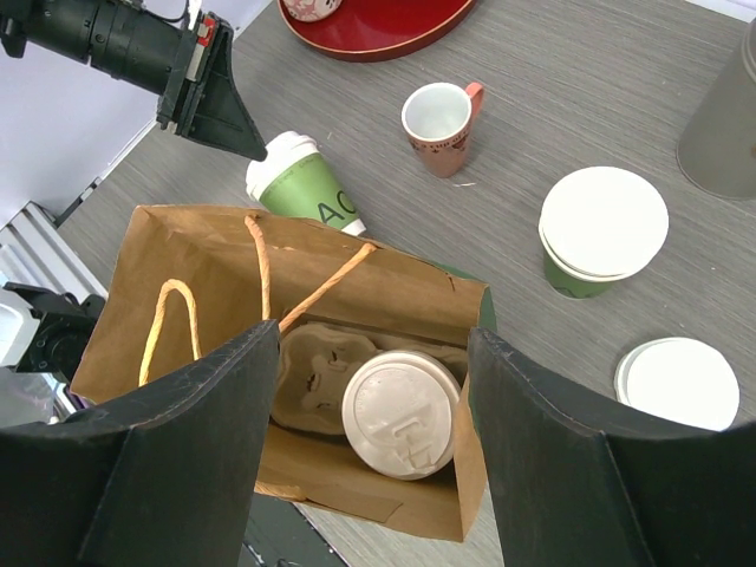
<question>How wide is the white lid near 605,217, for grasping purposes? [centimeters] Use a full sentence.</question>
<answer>The physical width of the white lid near 605,217 comes out to 8.7 cm.</answer>
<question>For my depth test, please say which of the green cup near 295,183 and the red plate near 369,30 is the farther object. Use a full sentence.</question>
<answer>For the green cup near 295,183 versus the red plate near 369,30, the deeper object is the red plate.</answer>
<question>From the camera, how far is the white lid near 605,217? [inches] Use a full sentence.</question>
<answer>The white lid near 605,217 sits 13.6 in from the camera.</answer>
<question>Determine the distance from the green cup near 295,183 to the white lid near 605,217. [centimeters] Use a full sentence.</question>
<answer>The green cup near 295,183 and the white lid near 605,217 sit about 28.0 cm from each other.</answer>
